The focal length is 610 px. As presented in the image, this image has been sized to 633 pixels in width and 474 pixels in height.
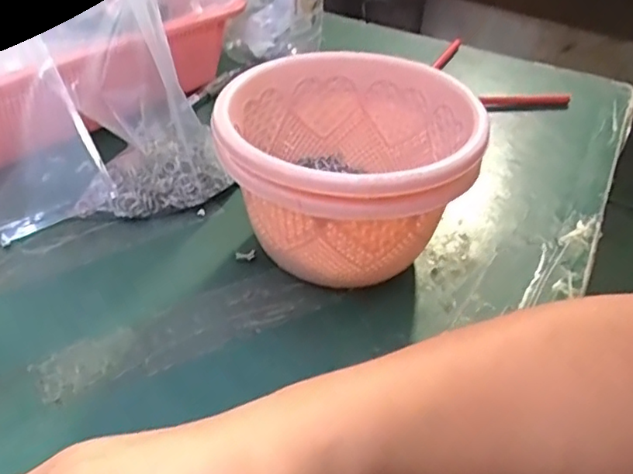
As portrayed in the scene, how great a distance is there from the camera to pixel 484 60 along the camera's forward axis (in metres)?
0.628

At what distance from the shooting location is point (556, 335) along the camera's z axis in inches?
9.98

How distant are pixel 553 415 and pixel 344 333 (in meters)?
0.132

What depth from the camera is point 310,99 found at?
0.399m

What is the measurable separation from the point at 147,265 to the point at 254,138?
10.3 cm

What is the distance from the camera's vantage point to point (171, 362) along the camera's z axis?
1.061 feet

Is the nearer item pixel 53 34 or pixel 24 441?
pixel 24 441

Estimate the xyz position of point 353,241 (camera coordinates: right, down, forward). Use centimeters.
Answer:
(1.9, 0.2, 31.9)

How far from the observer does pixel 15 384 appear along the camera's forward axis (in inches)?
12.12

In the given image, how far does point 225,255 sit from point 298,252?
6.9 cm

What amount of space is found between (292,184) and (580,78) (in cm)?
40.3

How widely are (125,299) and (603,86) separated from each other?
47.5 centimetres

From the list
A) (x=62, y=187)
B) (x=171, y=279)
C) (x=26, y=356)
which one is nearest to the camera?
(x=26, y=356)

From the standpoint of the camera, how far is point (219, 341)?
33.6 cm

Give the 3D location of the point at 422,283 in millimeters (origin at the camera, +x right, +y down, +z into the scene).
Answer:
(66, 29, 379)

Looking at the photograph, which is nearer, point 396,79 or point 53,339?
point 53,339

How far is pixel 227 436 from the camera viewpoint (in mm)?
191

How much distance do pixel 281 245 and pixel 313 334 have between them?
2.08 inches

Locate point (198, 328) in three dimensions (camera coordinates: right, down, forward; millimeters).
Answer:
(-66, 51, 342)

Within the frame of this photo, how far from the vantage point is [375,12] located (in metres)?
2.089

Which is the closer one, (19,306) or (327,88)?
(19,306)

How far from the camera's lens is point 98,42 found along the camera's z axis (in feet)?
1.238

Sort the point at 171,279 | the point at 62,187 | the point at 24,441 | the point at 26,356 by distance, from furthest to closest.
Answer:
1. the point at 62,187
2. the point at 171,279
3. the point at 26,356
4. the point at 24,441
